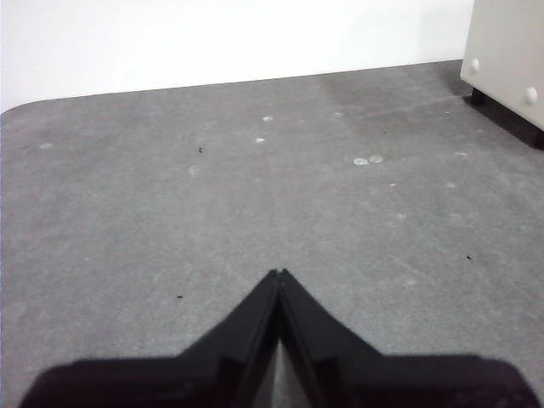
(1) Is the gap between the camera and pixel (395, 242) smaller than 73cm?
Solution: Yep
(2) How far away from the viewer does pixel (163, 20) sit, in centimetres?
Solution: That's 63.4cm.
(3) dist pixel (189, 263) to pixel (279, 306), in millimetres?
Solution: Close to 212mm.
